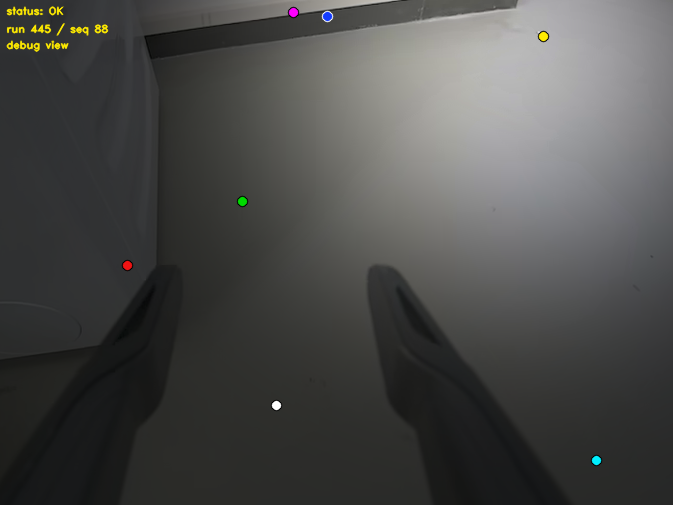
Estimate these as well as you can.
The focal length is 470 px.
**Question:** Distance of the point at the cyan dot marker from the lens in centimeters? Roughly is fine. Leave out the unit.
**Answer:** 48

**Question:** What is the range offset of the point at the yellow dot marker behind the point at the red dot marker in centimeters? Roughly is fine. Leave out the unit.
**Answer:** 47

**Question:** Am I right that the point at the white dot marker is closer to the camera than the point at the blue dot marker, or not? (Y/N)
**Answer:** Y

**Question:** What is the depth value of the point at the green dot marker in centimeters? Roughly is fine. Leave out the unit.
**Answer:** 64

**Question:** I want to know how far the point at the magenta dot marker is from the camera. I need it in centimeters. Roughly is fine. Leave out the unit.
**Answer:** 83

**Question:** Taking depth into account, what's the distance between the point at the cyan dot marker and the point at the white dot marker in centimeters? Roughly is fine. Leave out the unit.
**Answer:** 31

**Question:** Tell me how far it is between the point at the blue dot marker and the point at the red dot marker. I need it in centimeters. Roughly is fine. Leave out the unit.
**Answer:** 65

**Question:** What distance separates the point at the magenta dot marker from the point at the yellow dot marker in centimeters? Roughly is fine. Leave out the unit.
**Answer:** 45

